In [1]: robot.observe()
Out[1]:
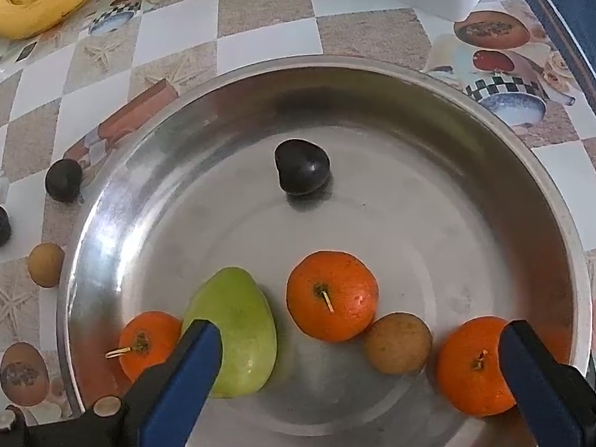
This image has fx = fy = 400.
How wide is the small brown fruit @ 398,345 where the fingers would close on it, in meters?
I'd estimate 0.028 m.
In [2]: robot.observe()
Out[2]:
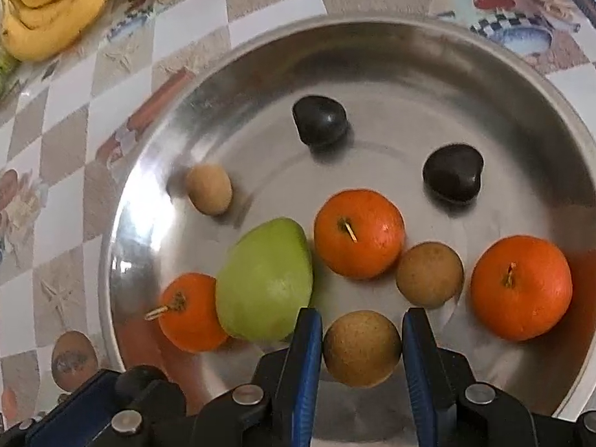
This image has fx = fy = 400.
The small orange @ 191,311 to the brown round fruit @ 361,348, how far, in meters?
0.082 m
